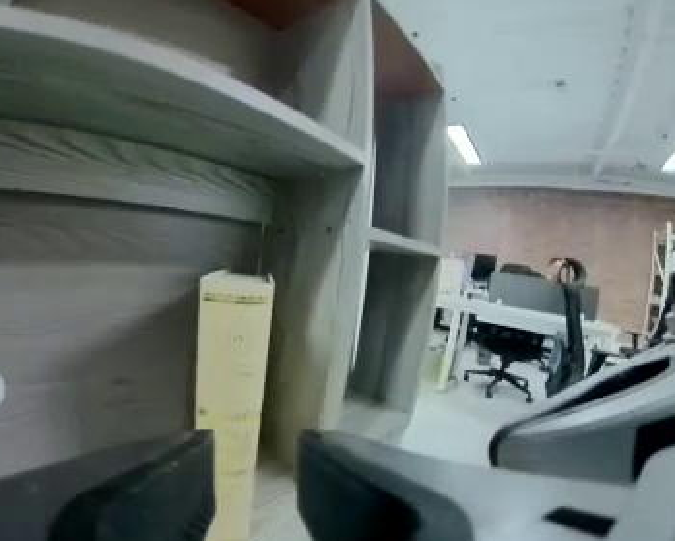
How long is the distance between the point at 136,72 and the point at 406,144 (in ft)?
1.494

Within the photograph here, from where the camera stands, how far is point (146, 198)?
0.687ft

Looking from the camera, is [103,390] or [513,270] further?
[513,270]

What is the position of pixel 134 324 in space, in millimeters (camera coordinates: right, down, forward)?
(-185, 50, 225)

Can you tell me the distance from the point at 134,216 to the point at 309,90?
0.225m

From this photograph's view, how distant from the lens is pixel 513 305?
80.17 inches

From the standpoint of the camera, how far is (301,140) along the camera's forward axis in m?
0.212

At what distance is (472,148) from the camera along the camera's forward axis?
329.8 centimetres

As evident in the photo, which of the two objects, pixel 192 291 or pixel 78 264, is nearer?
pixel 78 264

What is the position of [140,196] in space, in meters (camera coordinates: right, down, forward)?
(-0.160, -0.065, 0.205)

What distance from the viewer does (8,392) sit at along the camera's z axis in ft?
0.424

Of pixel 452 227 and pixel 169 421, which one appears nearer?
pixel 169 421

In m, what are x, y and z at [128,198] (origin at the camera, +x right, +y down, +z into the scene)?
(-0.167, -0.063, 0.197)

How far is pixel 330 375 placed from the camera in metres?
0.270

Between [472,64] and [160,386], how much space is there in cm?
318.2

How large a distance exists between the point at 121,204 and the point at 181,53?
0.554 feet

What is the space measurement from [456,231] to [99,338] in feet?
16.868

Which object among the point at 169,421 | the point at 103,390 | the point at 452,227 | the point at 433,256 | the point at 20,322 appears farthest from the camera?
the point at 452,227

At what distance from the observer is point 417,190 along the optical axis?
48.6cm

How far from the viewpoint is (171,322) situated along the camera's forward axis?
0.256 metres

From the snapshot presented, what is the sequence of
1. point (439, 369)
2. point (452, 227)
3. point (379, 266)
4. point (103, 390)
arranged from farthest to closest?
1. point (452, 227)
2. point (439, 369)
3. point (379, 266)
4. point (103, 390)

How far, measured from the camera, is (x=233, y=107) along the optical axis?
158mm

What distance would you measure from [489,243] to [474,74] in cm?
268.1
